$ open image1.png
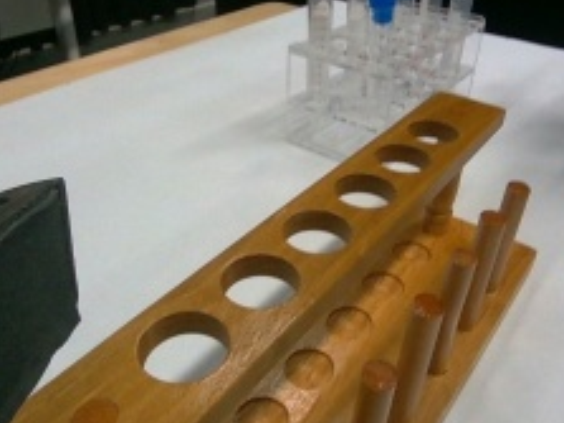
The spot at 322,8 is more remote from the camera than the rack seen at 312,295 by 7.6 inches.
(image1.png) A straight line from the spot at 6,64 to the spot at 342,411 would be 90.2 inches long.
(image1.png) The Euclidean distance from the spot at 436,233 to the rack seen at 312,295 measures 6.0 inches.
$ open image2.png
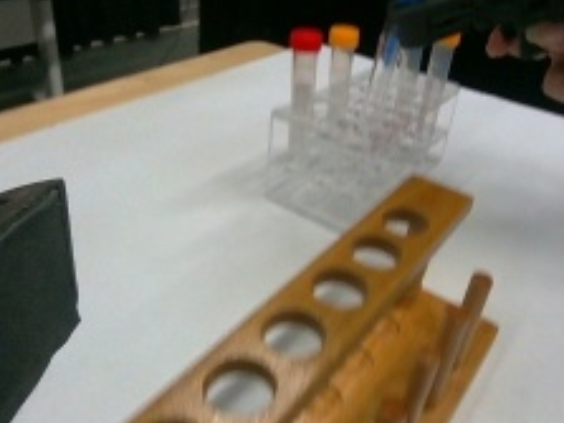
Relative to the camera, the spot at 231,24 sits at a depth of 62.1 inches.
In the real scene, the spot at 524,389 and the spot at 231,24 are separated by 57.6 inches, point to point.
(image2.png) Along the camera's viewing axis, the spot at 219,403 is 10.6 inches out.
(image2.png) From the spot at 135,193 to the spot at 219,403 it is 7.8 inches.
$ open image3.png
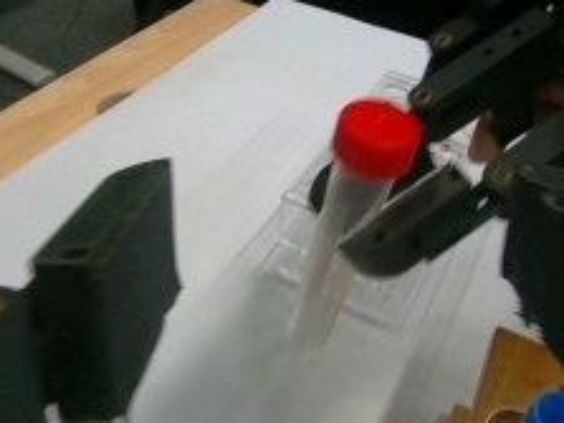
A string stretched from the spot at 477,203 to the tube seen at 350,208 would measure 1.4 inches.
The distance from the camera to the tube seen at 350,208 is 5.8 inches.
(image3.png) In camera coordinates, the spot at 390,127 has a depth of 5.3 inches.
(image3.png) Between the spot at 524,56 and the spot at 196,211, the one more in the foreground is the spot at 524,56.
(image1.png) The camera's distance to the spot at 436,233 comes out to 11.4 inches.
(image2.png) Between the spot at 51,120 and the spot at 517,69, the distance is 30.5 inches.
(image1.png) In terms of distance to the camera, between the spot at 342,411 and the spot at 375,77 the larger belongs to the spot at 375,77.
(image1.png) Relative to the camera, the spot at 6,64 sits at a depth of 83.1 inches.
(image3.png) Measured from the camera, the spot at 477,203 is 6.0 inches away.
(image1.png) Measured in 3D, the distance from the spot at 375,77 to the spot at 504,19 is 31.2 inches.
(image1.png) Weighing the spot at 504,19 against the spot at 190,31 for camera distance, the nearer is the spot at 190,31.
